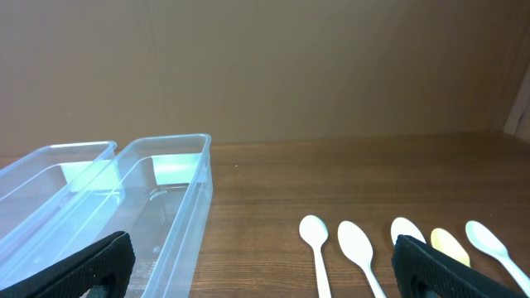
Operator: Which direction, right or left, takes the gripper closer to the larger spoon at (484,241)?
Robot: right
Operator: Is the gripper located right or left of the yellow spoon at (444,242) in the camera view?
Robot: left
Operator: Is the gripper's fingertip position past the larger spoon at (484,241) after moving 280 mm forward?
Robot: Yes.
